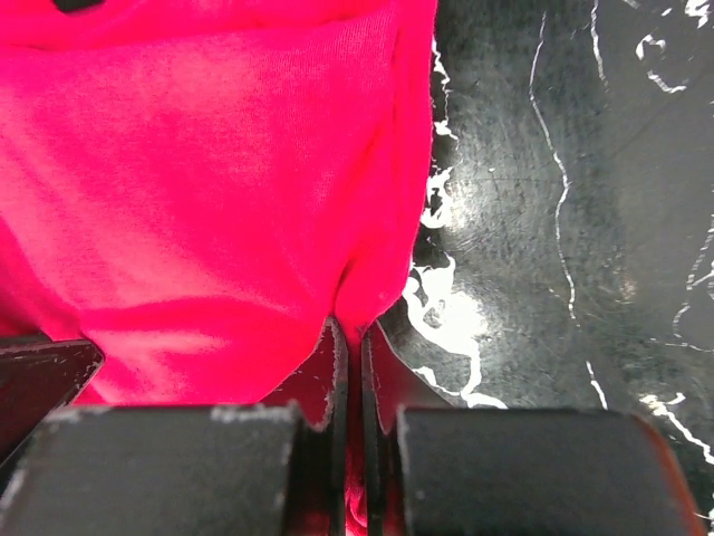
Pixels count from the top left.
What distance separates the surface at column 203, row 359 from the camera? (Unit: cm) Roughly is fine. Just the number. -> 17
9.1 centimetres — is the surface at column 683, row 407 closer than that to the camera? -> Nope
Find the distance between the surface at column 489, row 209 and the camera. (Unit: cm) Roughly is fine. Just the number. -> 17
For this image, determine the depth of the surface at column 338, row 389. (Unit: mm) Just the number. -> 87
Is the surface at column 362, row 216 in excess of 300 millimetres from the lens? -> Nope
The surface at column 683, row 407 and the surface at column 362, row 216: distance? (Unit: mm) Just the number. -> 167
